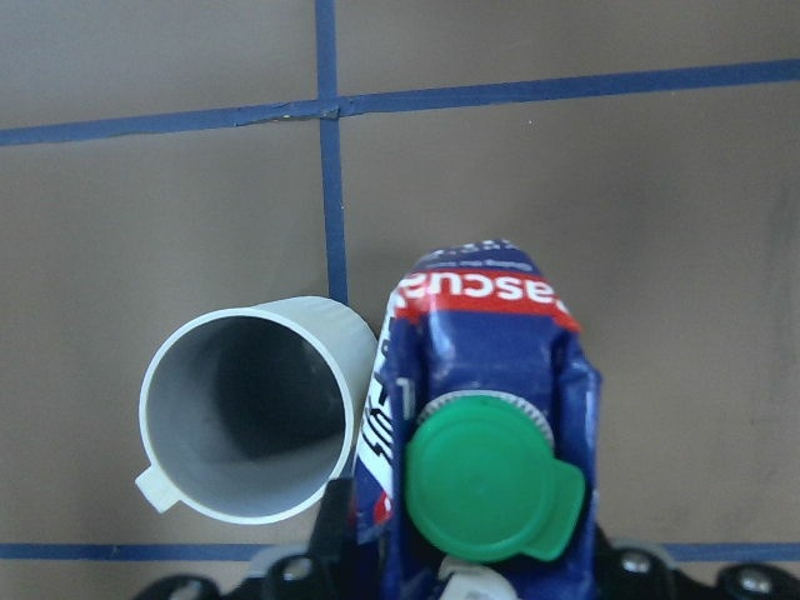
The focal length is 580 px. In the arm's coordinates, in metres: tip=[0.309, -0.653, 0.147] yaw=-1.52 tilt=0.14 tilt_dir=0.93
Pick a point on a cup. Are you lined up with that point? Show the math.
Cup: at (254, 393)
Where the gripper would land: (445, 509)
Gap right in the image ≈ -0.106 m
Gap up in the image ≈ 0.008 m
Image right, in the arm's axes = (cos(yaw), sin(yaw)) = (cos(-1.52), sin(-1.52)) = (0.051, -0.999)
Image up, in the arm's axes = (-sin(yaw), cos(yaw)) = (0.999, 0.051)
Move = gap right · image right + gap up · image up = -0.106 · (0.051, -0.999) + 0.008 · (0.999, 0.051) = (0.003, 0.106) m
Goal = tip + move = (0.309, -0.653) + (0.003, 0.106) = (0.312, -0.547) m
Length of the move = √(0.003² + 0.106²) = 0.106 m
Lined up (within 0.02 m)? 0.106 ≥ 0.02, so no
